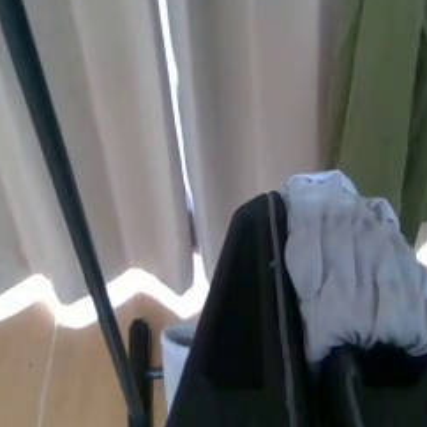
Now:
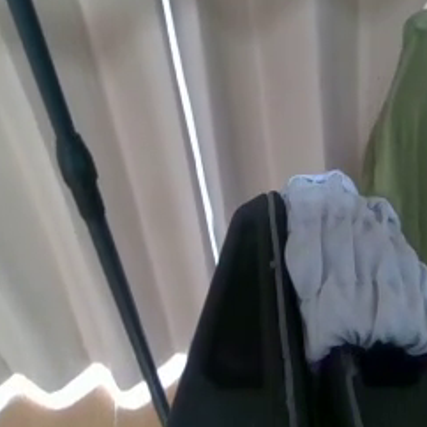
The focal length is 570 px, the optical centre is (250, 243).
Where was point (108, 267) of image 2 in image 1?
[19, 48]
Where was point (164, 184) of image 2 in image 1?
[120, 30]
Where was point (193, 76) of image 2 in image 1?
out of view
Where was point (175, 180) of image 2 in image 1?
[133, 25]
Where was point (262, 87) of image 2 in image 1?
out of view
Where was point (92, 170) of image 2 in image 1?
out of view
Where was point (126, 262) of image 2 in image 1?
[73, 138]
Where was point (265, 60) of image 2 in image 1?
out of view
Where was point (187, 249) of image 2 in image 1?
[147, 124]
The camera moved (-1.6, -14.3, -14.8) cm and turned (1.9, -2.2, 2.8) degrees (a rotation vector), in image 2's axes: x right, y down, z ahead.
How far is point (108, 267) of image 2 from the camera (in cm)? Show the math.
Same point in image 1: (19, 48)
Lens distortion: small
Corrected for the turn = (19, 48) rotated by (-1.9, 2.2, -2.8) degrees = (38, 82)
Disparity in y = 82 - 267 = -185 px
Pixels from centre = 82 - 243 = -161 px
Depth = (focal length * move down - pixels from centre * move ahead) / disparity = (570 * (-14.3) - (-161) * (-14.8)) / (-185) = (-8151 - 2382.8) / (-185) = -10533.8 / (-185) = 56.9 cm
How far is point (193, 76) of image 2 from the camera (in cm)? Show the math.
Same point in image 1: out of view, so can't triangulate
Depth by eye: about 72.9 cm
